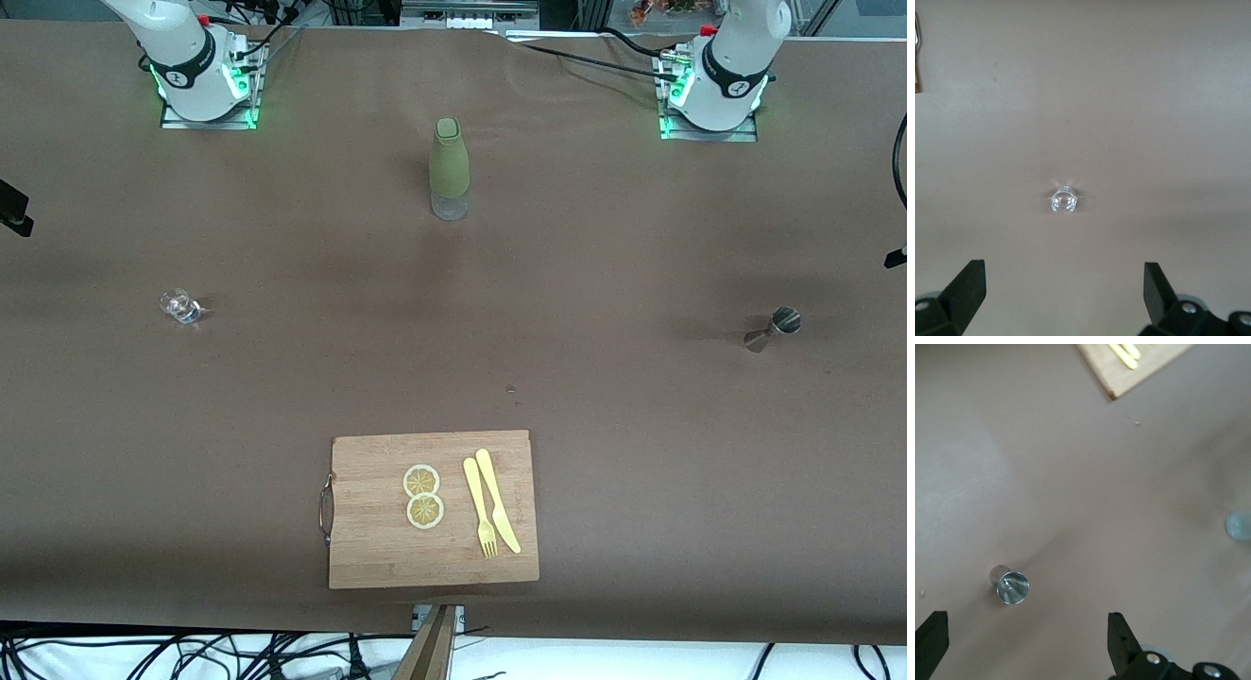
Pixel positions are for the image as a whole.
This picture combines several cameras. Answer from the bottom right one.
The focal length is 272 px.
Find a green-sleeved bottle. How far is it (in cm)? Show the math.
Pixel: (1247, 524)
Endpoints: (1246, 512), (1246, 541)
Apparent size = 541 - 512 = 29 px
Actual size ≈ 7.5 cm
Depth = focal length * actual size / apparent size = 272 * 7.5 / 29 = 70.3 cm
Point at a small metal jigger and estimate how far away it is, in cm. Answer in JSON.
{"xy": [1010, 586], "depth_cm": 40.8}
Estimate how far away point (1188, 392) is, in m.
0.679
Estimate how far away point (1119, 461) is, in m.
0.603
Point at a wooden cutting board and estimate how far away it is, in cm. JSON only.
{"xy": [1149, 373], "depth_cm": 62.1}
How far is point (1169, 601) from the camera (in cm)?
62.8
